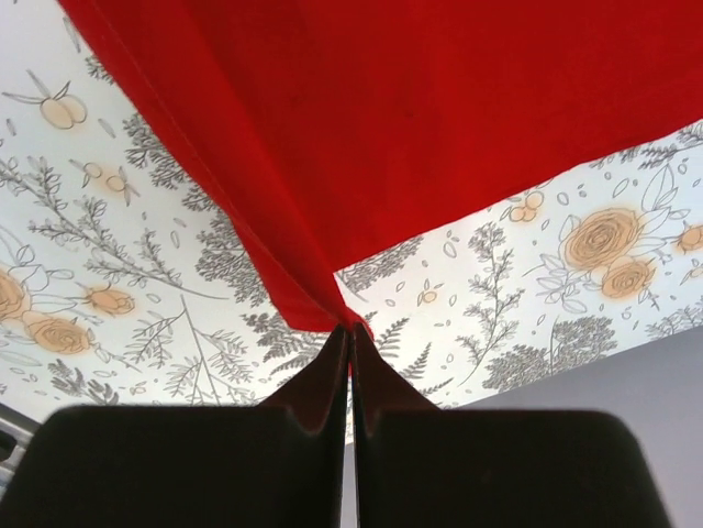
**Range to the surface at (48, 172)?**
16.4cm

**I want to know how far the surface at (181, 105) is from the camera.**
14.8cm

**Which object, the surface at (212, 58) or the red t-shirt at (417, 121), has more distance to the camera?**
the red t-shirt at (417, 121)

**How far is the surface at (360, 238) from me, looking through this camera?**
19.8cm

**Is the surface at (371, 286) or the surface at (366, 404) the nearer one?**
the surface at (366, 404)

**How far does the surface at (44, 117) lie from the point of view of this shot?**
15.1cm

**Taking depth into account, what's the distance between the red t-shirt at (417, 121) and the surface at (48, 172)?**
14.3cm

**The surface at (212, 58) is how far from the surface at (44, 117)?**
6.6cm

